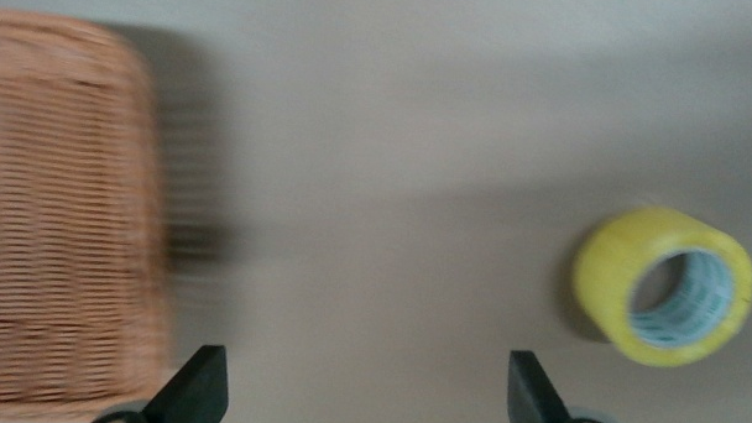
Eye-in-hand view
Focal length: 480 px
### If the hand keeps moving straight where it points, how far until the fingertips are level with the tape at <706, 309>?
0.184 m

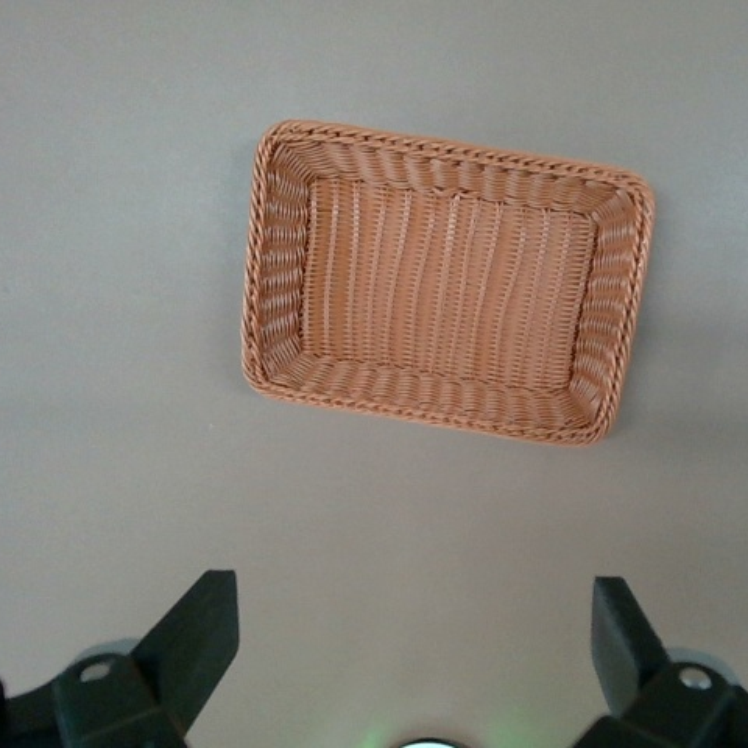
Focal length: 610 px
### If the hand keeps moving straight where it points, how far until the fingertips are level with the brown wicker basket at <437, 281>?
0.430 m

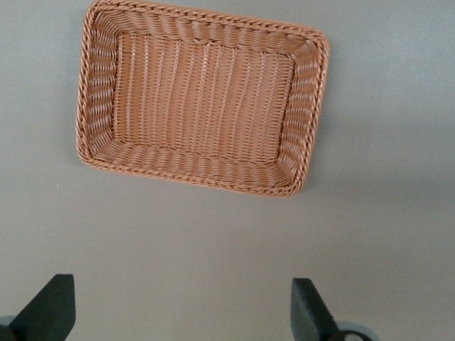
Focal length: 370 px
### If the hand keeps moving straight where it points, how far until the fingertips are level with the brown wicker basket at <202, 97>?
0.426 m

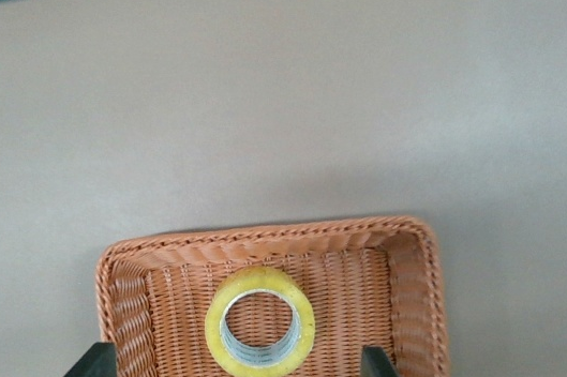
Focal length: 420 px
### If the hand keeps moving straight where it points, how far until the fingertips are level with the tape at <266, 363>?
0.255 m

